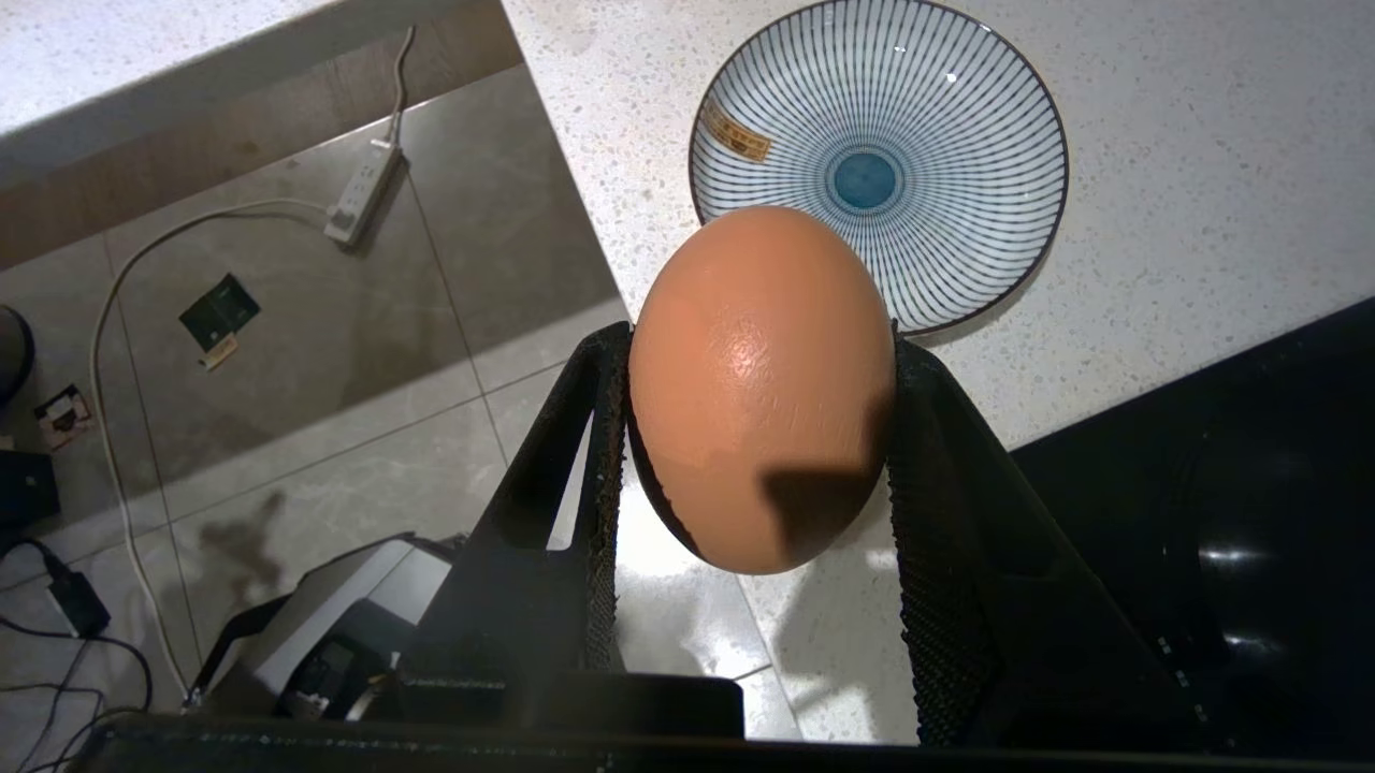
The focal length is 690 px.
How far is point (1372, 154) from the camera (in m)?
0.349
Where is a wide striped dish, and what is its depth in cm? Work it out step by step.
Position in the image: (881, 119)
Opposite edges: (728, 61), (1052, 237)
Size in the image = sqrt((1052 - 728)^2 + (237 - 61)^2) = 369 px
Actual size: about 18.0 cm
Distance from the camera = focal length * actual size / size in the image = 690 * 18.0 / 369 = 33.7 cm
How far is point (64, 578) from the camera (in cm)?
124.6
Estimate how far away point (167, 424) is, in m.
1.298
